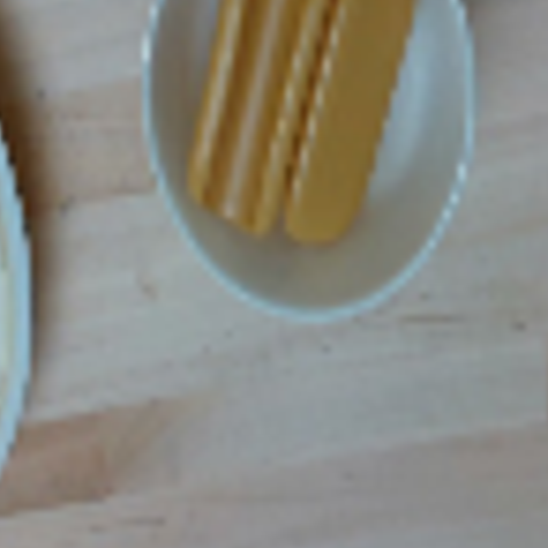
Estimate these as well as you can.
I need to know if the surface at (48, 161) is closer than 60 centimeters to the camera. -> Yes
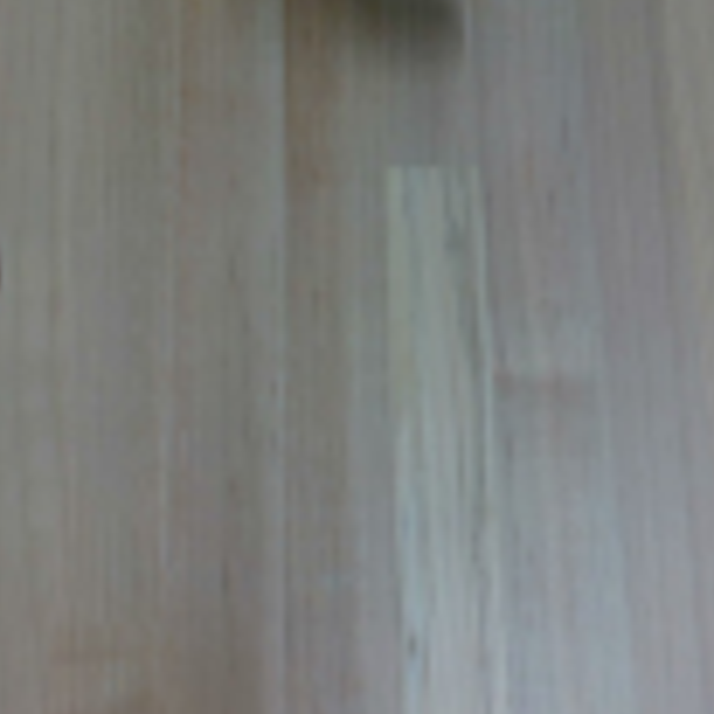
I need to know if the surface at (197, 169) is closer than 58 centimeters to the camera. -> Yes
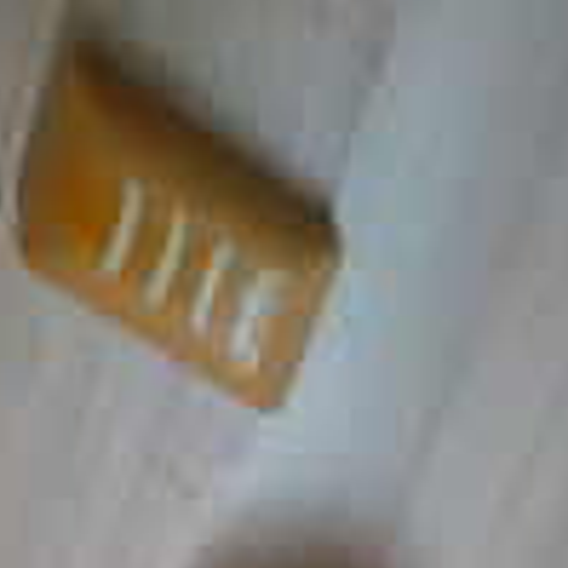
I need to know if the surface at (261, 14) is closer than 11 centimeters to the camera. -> No
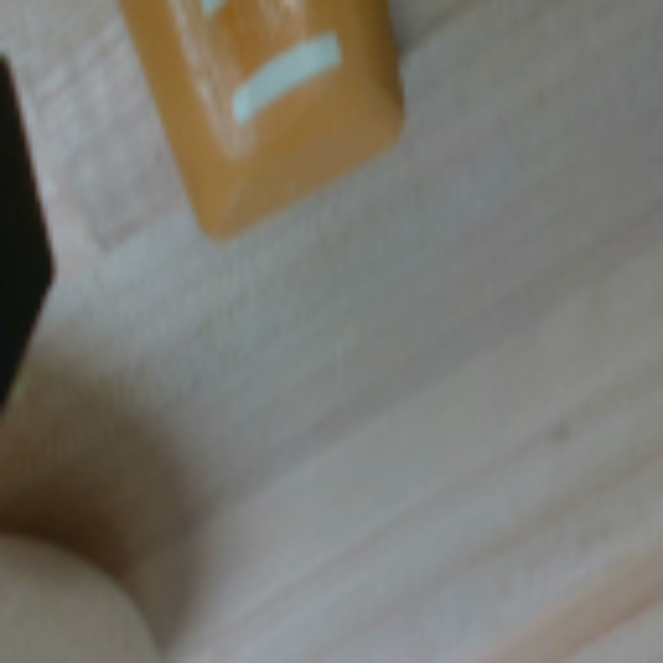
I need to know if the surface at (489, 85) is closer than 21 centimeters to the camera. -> Yes
